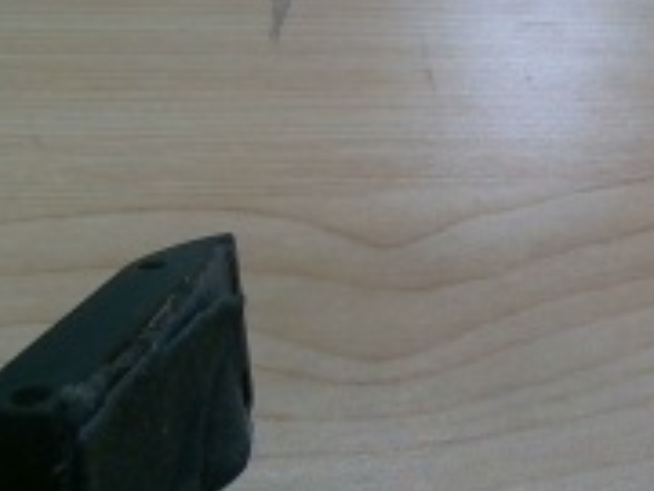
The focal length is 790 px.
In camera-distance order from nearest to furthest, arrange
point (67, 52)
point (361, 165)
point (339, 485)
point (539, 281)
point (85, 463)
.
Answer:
1. point (85, 463)
2. point (339, 485)
3. point (539, 281)
4. point (361, 165)
5. point (67, 52)

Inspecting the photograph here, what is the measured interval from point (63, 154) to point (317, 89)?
0.172 ft

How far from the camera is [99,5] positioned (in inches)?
7.92

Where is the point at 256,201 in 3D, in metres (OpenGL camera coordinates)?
(-0.013, 0.008, -0.158)

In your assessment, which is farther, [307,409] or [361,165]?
[361,165]

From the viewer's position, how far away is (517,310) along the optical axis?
0.137 metres

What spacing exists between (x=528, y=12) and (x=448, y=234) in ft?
0.261

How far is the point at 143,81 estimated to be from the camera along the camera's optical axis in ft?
0.597

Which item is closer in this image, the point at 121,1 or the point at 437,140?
the point at 437,140

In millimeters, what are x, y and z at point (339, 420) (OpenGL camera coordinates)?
(2, -27, -126)

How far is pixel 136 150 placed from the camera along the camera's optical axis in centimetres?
16.8

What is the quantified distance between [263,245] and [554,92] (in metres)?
0.077

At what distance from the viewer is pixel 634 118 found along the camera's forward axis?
6.68 inches

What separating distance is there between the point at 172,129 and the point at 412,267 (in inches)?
2.36

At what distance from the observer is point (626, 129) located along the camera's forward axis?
167 mm

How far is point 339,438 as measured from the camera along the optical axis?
0.124 meters

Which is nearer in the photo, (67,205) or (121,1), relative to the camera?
(67,205)

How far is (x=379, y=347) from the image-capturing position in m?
0.134

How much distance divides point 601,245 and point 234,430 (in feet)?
0.279

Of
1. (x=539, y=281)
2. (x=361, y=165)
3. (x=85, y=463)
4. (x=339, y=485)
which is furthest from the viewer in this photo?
(x=361, y=165)

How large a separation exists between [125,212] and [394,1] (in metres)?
0.088

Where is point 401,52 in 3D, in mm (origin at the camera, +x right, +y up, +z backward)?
(18, 45, -187)

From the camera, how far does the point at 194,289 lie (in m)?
0.085
